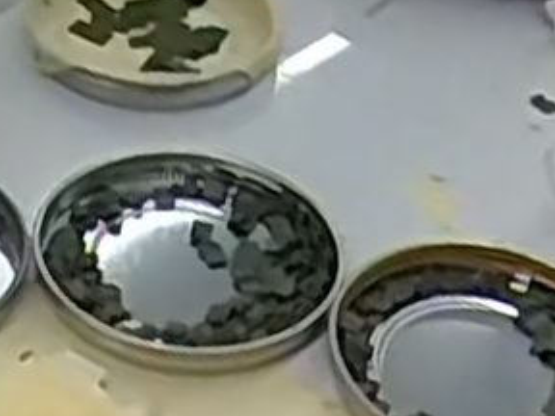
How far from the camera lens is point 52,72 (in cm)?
43.2

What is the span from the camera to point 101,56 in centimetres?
44.7

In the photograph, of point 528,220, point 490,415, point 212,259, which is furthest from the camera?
point 528,220

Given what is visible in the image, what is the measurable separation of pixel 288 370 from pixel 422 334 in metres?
0.040

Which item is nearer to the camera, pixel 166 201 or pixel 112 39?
pixel 166 201

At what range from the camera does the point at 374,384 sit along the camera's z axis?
1.136ft

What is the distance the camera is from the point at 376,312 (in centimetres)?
36.6

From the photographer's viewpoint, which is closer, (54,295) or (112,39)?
(54,295)

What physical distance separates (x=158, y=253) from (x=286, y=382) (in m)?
0.055

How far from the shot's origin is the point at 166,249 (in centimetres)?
37.8

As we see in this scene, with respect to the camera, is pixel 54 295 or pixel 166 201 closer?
pixel 54 295

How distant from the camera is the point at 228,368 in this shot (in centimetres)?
34.2

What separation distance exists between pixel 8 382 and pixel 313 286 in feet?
0.330

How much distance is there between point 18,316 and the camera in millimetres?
346

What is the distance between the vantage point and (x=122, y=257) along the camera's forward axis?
1.218ft

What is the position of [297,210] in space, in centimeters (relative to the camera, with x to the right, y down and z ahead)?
(0.5, 0.1, 38.7)

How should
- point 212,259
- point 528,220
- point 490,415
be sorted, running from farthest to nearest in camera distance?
point 528,220 → point 212,259 → point 490,415

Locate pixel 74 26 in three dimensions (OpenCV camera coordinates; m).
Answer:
(-0.066, -0.059, 0.458)

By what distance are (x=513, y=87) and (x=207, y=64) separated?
0.100 m

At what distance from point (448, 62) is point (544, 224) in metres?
0.080

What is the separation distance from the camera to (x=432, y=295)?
37.5 centimetres

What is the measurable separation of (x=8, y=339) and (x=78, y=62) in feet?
0.413

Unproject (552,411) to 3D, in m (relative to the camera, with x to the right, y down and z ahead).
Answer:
(0.067, 0.049, 0.347)
